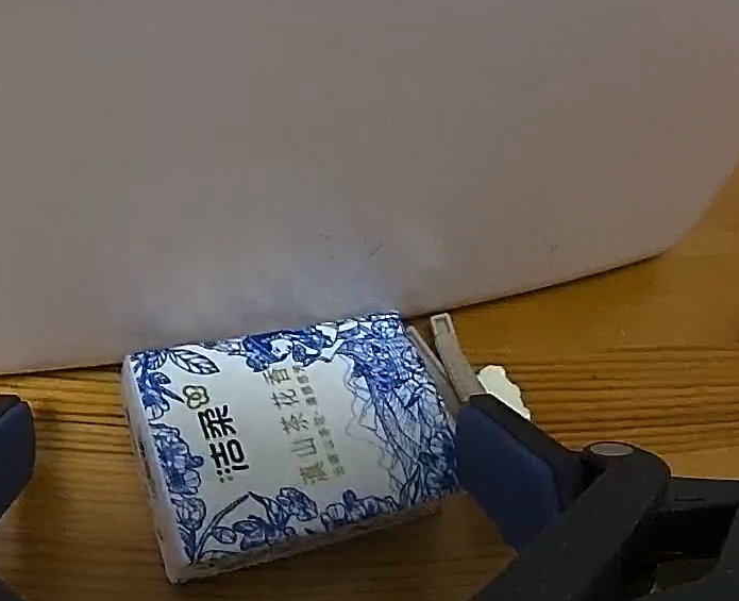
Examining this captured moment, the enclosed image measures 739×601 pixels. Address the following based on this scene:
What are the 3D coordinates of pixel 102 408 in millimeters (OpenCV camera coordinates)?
(-61, 26, 175)

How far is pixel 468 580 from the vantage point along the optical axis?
17.1cm

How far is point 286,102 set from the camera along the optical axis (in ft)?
0.395

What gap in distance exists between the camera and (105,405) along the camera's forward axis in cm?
17.5

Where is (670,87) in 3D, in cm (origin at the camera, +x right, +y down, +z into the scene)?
(6.6, -4.4, 15.9)

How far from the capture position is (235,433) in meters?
0.153

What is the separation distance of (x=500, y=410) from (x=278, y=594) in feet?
0.203

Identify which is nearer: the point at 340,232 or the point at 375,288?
the point at 340,232

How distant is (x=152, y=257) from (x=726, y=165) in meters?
0.163

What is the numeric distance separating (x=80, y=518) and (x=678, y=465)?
0.154 metres

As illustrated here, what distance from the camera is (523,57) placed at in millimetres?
132

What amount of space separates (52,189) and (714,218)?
0.246 m

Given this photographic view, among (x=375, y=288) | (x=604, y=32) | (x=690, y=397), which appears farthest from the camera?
(x=690, y=397)

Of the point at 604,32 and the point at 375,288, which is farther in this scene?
the point at 375,288

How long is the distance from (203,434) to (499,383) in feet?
0.261

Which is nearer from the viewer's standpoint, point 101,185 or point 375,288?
point 101,185

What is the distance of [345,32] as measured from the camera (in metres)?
0.113

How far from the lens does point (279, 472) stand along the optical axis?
0.150m

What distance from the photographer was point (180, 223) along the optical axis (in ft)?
0.446

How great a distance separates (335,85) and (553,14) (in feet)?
0.130

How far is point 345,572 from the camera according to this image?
165 mm

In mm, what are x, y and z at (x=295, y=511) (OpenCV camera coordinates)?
(-13, 40, 147)

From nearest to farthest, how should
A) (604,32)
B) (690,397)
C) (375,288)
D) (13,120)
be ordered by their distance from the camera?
(13,120), (604,32), (375,288), (690,397)
